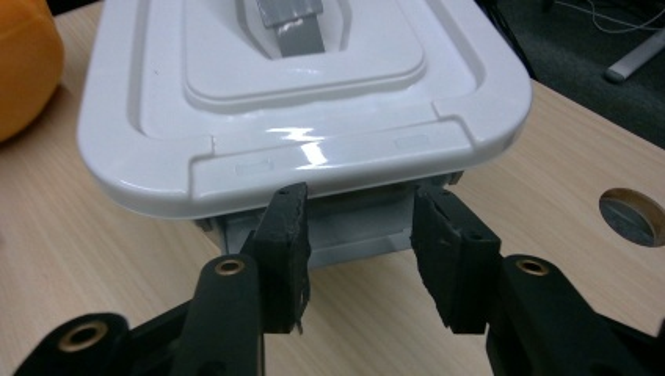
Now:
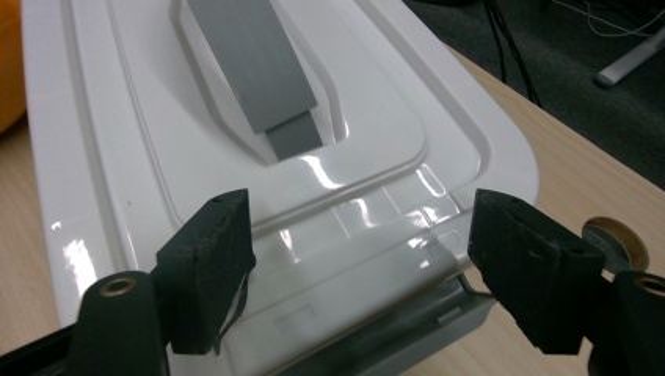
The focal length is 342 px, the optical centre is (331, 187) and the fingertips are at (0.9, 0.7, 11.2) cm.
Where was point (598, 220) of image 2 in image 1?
[617, 192]
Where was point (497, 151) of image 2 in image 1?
[492, 77]
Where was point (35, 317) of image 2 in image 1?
[49, 302]
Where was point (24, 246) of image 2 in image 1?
[38, 236]
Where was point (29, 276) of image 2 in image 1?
[42, 264]
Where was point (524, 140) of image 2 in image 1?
[524, 72]
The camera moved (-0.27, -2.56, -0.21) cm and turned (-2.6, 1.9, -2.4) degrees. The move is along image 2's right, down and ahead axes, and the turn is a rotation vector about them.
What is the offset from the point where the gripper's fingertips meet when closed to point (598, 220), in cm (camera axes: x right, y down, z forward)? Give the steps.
Match in image 1: (617, 192)
Lens distortion: small
Without the rotation = (617, 192) rotated by (2.6, -1.9, 2.4) degrees = (598, 188)
Shift in y = 188 - 220 = -32 px
Pixels from centre = 188 - 187 = 1 px
Depth = (focal length · move down - pixels from centre · move ahead) / shift = (342 · (-2.56) - 1 · (-0.21)) / (-32) = (-875.52 - (-0.21)) / (-32) = -875.31 / (-32) = 27.4 cm
Right of the camera ≈ 21.6 cm
Down from the camera ≈ 2.6 cm
Offset = (right, down, depth) - fingertips = (21.6, 2.6, 27.4) - (0.9, 0.7, 11.2) = (20.7, 1.9, 16.2) cm
Between the fingers? no
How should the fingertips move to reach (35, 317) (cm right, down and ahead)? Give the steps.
Match in image 1: (49, 302)
Lens distortion: small
Without the rotation = (49, 302) rotated by (2.6, -1.9, 2.4) degrees = (29, 276)
Shift in y = 276 - 317 = -41 px
Pixels from centre = 276 - 187 = 89 px
Depth = (focal length · move down - pixels from centre · move ahead) / shift = (342 · (-2.56) - 89 · (-0.21)) / (-41) = (-875.52 - (-18.69)) / (-41) = -856.83 / (-41) = 20.9 cm
Right of the camera ≈ -18.3 cm
Down from the camera ≈ 8.0 cm
Offset = (right, down, depth) - fingertips = (-18.3, 8.0, 20.9) - (0.9, 0.7, 11.2) = (-19.2, 7.3, 9.7) cm
Between the fingers? no
